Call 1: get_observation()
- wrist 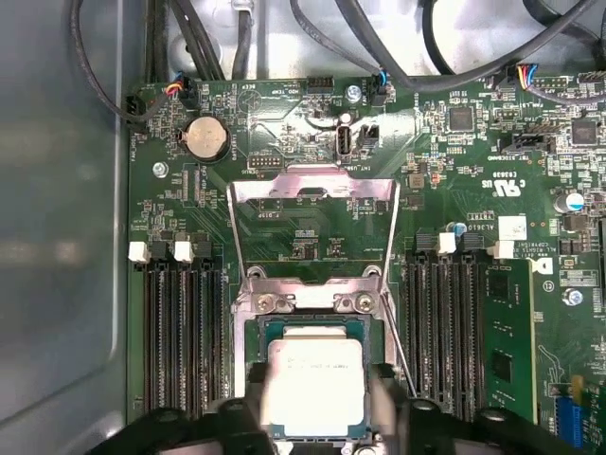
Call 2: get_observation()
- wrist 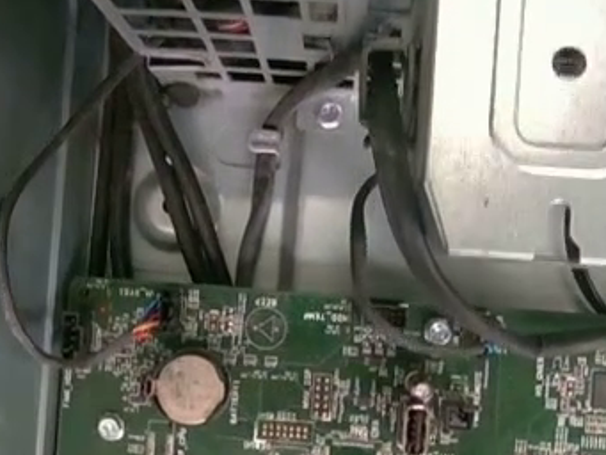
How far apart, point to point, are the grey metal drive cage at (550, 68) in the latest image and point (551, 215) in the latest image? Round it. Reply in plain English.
Roughly 0.03 meters in a straight line.
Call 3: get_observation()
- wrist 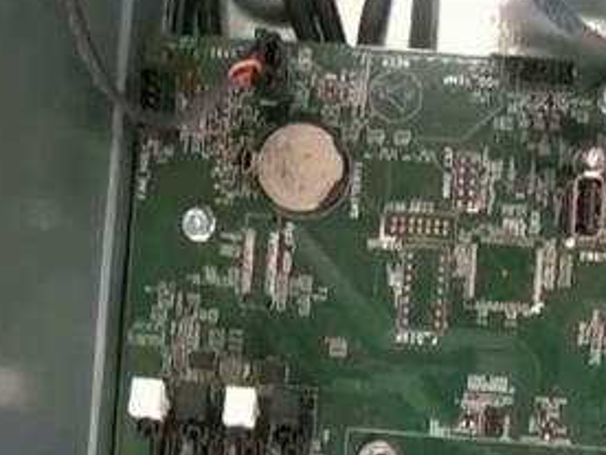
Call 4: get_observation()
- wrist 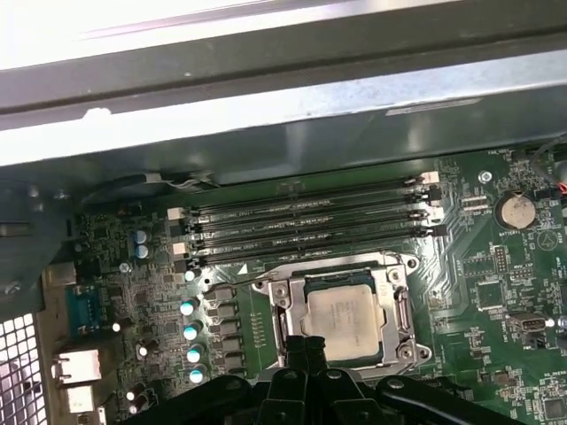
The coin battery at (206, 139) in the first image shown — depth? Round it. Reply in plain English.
I'd estimate 0.18 meters.
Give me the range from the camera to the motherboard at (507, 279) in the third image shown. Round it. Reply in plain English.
Depth: 0.20 meters.
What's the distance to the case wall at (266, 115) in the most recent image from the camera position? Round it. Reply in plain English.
The depth is 0.07 meters.
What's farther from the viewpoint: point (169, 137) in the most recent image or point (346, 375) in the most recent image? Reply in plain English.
Probably point (346, 375) in the most recent image.
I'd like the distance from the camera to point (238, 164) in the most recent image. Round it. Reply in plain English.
Its depth is about 0.17 meters.
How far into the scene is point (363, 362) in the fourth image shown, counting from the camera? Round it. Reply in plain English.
I'd estimate 0.21 meters.
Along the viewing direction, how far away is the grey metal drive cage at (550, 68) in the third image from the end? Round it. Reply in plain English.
0.13 meters or so.
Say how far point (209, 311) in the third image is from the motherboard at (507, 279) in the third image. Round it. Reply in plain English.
Roughly 0.07 meters.
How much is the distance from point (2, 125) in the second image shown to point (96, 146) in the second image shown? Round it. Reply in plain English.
That's roughly 0.05 meters.
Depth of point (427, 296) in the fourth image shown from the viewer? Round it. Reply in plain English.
About 0.21 meters from the camera.
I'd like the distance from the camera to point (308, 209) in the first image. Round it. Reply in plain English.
Around 0.18 meters.
